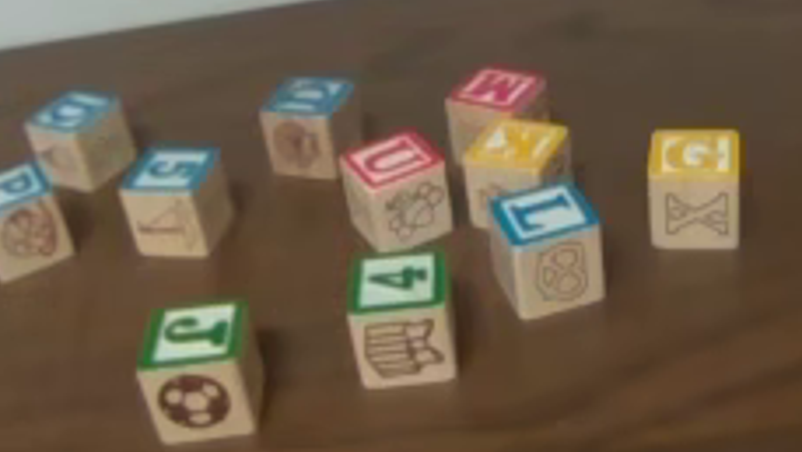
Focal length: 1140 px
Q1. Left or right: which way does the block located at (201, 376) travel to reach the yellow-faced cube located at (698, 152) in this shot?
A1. right

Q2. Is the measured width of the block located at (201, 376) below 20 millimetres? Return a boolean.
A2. false

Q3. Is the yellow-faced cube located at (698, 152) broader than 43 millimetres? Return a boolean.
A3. false

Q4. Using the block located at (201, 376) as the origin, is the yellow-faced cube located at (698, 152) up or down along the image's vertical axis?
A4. up

